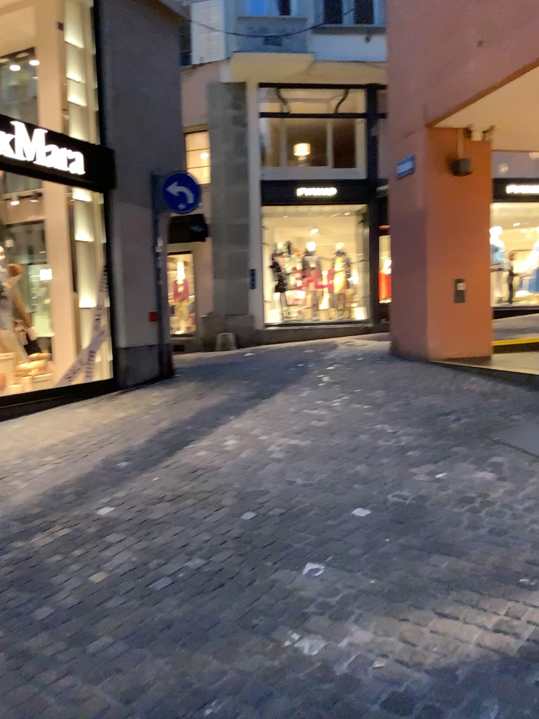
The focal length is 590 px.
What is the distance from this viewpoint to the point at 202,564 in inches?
107

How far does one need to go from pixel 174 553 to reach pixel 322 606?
2.95 ft

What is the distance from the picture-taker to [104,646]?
2182mm

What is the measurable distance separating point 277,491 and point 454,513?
3.45 feet

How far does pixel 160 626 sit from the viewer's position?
2.26 metres

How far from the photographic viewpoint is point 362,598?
2.31m

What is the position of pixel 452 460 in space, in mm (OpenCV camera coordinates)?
(1181, 701, 3826)

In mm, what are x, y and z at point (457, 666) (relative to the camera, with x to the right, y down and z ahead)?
(589, 977, 1851)

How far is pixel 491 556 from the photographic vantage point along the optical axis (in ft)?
8.28

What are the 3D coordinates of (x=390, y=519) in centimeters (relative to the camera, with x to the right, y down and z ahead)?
(62, 85, 301)

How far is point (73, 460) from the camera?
4.64 m

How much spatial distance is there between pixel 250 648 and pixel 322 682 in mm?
322

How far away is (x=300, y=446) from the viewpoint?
4.47 m

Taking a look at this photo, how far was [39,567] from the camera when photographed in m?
2.89

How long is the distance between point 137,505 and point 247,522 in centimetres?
79

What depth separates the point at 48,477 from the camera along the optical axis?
4.29 m
